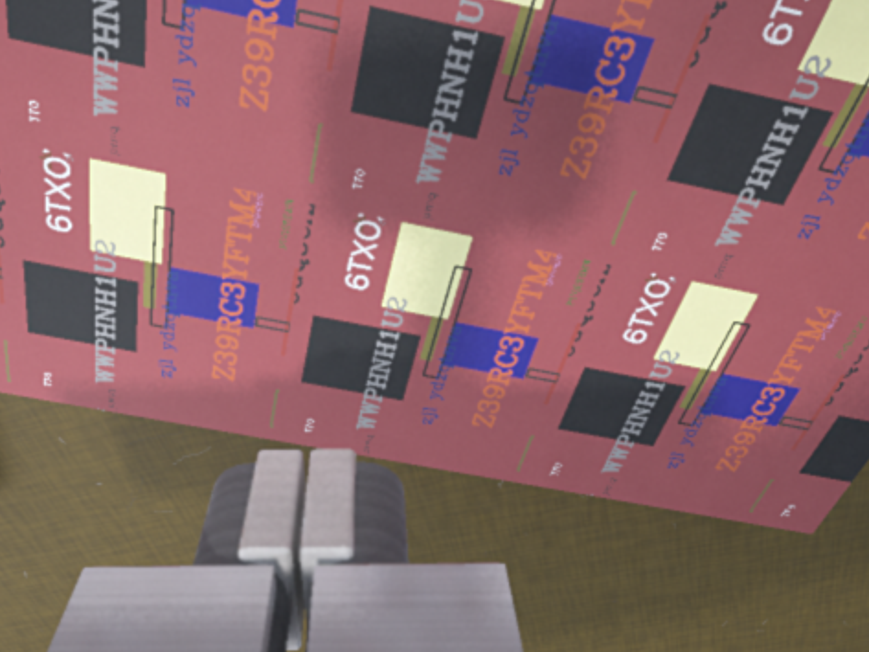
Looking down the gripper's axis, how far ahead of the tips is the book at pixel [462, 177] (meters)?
Approx. 0.057 m.
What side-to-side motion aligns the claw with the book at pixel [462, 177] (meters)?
0.027 m to the right to line up with the book at pixel [462, 177].
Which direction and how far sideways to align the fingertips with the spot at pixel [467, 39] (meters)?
Should be 0.027 m to the right.
